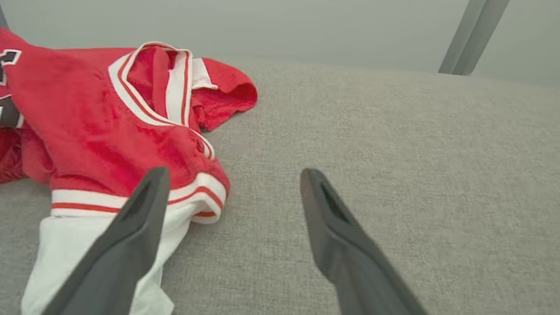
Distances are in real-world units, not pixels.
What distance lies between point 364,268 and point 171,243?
4.98 inches

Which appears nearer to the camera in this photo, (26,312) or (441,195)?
(26,312)

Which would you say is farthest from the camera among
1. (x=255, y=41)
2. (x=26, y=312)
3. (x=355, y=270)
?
(x=255, y=41)

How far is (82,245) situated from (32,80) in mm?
116

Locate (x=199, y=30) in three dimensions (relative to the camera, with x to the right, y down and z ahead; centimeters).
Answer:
(-17.0, -27.1, 68.2)

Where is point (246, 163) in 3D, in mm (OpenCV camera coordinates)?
(-26, 4, 259)

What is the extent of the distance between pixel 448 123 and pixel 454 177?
80mm

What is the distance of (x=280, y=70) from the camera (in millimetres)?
391

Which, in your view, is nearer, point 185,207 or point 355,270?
point 355,270

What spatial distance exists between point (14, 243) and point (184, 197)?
0.401 ft

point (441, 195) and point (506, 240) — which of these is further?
point (441, 195)

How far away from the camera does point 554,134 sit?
34.1cm

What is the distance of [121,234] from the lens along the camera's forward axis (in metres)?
0.072

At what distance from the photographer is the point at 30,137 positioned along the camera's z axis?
0.637 ft

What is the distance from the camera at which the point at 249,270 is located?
0.194 metres

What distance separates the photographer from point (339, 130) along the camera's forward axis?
304 mm

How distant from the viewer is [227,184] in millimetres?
195

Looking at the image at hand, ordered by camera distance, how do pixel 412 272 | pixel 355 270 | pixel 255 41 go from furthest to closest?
1. pixel 255 41
2. pixel 412 272
3. pixel 355 270

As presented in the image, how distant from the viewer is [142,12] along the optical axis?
0.655 metres

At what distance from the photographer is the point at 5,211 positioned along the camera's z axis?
0.199 m

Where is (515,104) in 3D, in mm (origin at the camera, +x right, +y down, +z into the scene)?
(245, -56, 387)

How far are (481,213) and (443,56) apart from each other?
22.37 inches
